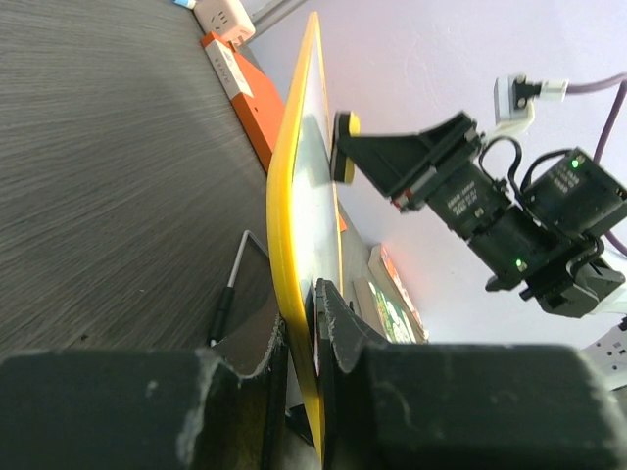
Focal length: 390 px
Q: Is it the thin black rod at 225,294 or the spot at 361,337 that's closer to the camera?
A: the spot at 361,337
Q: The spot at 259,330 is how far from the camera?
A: 9.1 cm
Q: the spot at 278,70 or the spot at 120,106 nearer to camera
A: the spot at 120,106
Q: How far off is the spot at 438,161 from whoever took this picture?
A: 32.7 cm
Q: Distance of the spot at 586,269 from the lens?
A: 32.8 cm
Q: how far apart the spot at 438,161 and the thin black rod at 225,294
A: 21.0 cm
